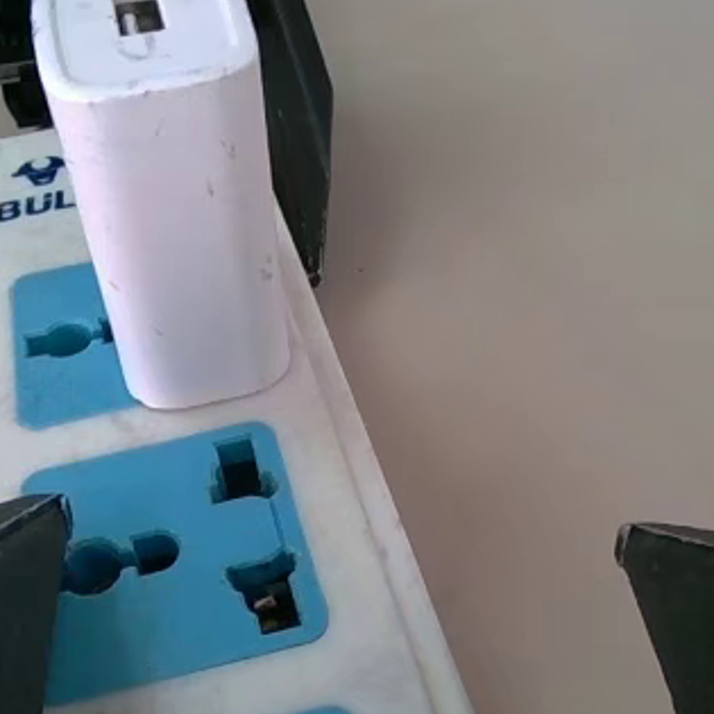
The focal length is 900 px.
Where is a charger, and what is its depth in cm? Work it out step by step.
Pixel: (168, 166)
Edge pixels: (76, 188), (267, 150)
Span in pixels = sqrt((267 - 76)^2 + (188 - 150)^2) = 195 px
Physical span ≈ 2.3 cm
Distance from the camera = focal length * physical span / span in pixels = 900 * 2.3 / 195 = 10.6 cm
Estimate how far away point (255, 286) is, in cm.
11.5
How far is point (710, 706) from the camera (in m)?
0.084
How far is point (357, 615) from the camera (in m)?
0.105
